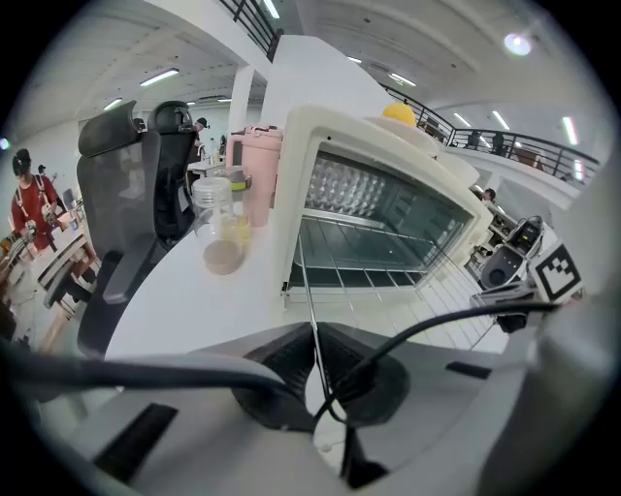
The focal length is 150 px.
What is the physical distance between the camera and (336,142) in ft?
0.349

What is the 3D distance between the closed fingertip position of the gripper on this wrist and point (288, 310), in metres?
0.127

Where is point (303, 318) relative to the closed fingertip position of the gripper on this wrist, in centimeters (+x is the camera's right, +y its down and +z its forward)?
(-2.1, 5.8, 10.8)

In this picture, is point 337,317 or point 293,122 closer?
point 293,122

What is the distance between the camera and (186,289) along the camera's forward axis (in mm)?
210

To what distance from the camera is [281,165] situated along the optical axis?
11.3 centimetres

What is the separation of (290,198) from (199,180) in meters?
0.172

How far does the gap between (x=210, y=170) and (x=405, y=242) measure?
9.333 feet

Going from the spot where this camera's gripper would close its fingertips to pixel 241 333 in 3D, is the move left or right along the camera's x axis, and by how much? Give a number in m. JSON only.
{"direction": "left", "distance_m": 0.113}

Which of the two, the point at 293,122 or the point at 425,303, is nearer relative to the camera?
the point at 293,122

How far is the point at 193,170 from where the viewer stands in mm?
1815

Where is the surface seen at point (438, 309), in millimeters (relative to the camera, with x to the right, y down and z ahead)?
(352, 171, 312)

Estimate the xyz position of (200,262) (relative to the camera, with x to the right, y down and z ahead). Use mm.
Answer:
(-234, 29, 263)

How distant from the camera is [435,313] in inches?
11.76

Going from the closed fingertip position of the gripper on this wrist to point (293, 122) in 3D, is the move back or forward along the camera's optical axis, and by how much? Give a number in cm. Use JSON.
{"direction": "back", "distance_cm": 2.2}

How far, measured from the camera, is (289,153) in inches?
4.07

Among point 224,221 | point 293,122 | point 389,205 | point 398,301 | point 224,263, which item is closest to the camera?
point 293,122

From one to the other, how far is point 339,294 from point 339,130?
0.247 m

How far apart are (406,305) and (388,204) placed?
0.301m

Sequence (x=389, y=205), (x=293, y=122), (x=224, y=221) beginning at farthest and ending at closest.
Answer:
(x=389, y=205)
(x=224, y=221)
(x=293, y=122)

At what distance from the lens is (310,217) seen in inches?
14.72

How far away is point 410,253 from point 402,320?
17.0cm

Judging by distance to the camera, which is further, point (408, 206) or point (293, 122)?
point (408, 206)

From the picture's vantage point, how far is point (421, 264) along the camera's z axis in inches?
11.52

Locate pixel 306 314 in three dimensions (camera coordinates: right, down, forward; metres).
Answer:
(-0.009, 0.108, 0.224)

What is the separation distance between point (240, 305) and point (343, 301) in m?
0.181

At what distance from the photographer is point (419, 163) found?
115 millimetres
